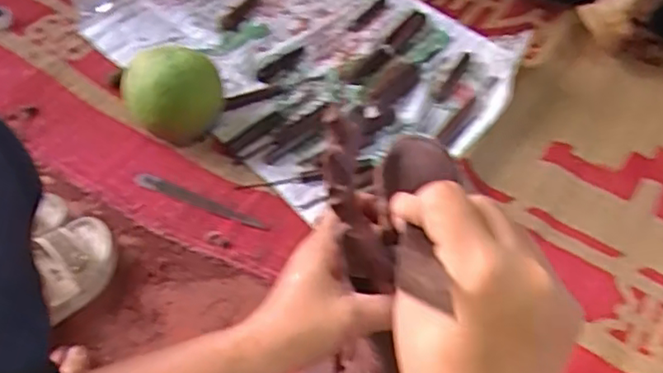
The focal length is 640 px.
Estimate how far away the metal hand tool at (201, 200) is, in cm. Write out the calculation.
Edge pixels: (135, 175), (268, 227)
Physical span across the line of sight ≈ 19.6 cm
Span in the image = √((268 − 135)² + (227 − 175)²) = 143 px
Distance = focal length × physical span ÷ span in the image = 640 × 19.6 ÷ 143 = 87.7 cm
